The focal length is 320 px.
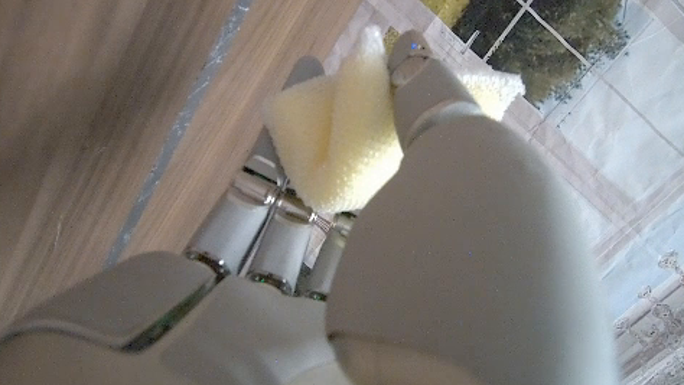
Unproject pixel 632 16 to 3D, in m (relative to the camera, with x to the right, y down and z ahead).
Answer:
(0.356, -0.197, 0.395)

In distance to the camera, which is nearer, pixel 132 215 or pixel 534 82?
pixel 132 215

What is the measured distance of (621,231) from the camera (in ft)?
1.460

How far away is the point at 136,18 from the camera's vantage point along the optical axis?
0.147 m

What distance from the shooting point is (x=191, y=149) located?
0.867ft

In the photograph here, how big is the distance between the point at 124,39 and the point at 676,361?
76.6 centimetres

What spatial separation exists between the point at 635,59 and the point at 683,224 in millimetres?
227

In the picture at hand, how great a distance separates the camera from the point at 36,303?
205 millimetres

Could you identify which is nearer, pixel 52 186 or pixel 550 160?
pixel 52 186

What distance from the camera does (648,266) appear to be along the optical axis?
0.450 m

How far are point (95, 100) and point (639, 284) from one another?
2.168 feet

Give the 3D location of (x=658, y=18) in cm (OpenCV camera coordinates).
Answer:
(38.4, -19.4, 39.0)

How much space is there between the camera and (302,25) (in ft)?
1.014

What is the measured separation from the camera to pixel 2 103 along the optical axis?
11.9cm

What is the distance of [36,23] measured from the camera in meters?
0.115

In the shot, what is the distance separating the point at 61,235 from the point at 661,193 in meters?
0.648

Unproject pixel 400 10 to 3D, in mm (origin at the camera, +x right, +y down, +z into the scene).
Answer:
(78, -218, 438)

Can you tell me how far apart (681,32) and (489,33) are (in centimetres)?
22.3

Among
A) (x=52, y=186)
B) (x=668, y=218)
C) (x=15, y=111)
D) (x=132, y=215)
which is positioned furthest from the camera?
(x=668, y=218)

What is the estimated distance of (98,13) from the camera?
13.1cm

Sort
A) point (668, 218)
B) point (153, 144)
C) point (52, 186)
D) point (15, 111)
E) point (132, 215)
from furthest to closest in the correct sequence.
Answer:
point (668, 218), point (132, 215), point (153, 144), point (52, 186), point (15, 111)

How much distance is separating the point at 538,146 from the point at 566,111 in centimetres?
5.1

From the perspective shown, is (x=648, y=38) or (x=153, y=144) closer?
(x=153, y=144)
